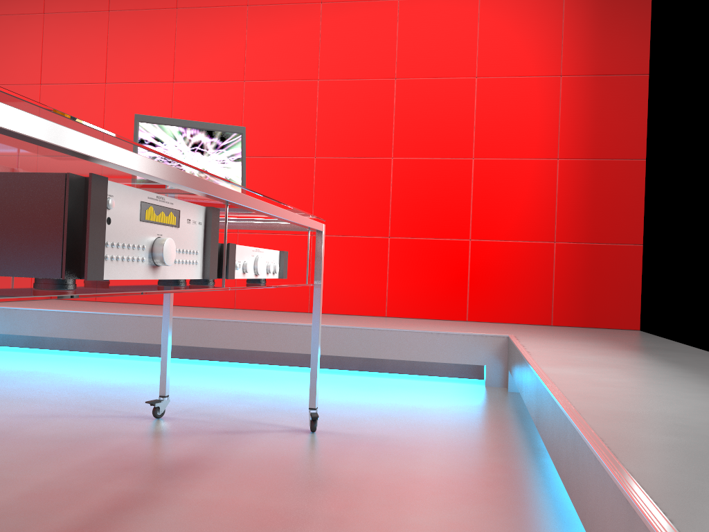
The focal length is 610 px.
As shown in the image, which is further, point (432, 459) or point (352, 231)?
point (352, 231)

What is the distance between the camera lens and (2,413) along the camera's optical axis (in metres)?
2.07

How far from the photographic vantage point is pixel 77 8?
168 inches

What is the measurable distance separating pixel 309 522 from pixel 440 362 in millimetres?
1993

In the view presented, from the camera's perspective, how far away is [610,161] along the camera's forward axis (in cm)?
363

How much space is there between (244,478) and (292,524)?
0.99 ft

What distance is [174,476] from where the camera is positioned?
152 centimetres

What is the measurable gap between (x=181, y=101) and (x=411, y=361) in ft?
7.71

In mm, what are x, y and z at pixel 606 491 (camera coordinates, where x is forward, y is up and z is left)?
(905, -332, -371)

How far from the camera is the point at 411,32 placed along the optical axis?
3.85m

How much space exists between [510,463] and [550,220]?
2.24 meters

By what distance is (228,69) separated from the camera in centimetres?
406

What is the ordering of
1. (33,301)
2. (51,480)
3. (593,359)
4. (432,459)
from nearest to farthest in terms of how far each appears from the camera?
(51,480) < (432,459) < (593,359) < (33,301)

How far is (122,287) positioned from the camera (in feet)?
3.33

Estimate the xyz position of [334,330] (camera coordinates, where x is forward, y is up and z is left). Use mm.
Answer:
(3088, -326, 103)

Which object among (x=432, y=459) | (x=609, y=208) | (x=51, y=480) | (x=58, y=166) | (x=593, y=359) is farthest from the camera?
(x=609, y=208)

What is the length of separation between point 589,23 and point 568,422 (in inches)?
124

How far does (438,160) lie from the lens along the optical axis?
3.81 m

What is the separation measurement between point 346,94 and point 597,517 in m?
3.34

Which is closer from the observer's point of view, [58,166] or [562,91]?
[58,166]

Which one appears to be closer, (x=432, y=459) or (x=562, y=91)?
(x=432, y=459)

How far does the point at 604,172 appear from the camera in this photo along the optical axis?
11.9ft

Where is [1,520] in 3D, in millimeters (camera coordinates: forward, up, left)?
(1220, -506, 702)
